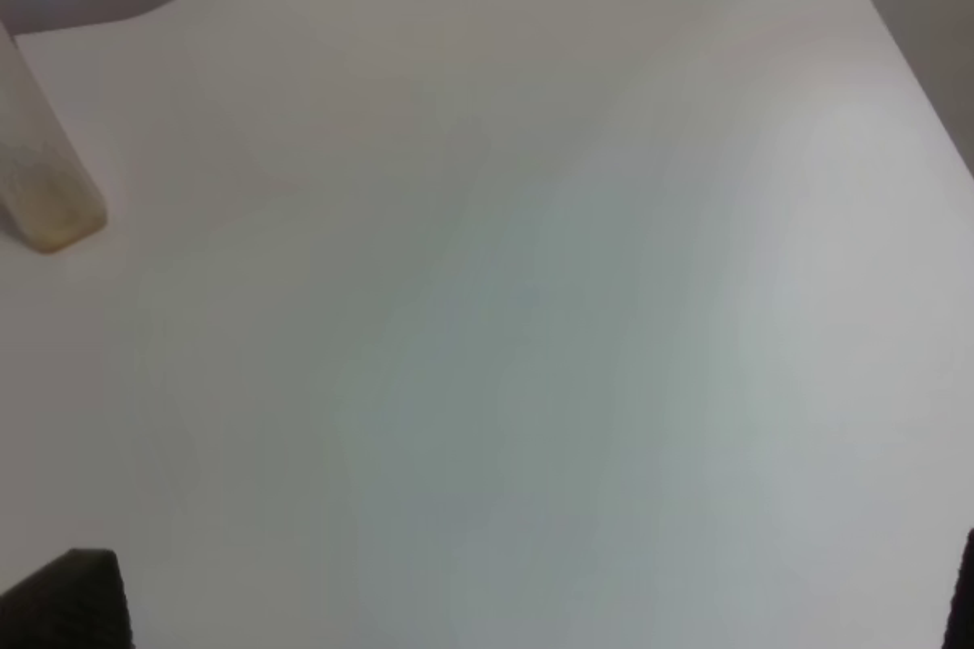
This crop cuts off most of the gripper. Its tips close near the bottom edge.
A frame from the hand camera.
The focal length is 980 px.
Q1. Suppose you drive the end effector forward by 20 centimetres. Would you still come up short of the bottle at x=41, y=160? (yes/no)
A1. Yes

Q2. From the jaws, how far left or right is the bottle at x=41, y=160 (centimeters)?
A2. 21.9 centimetres left

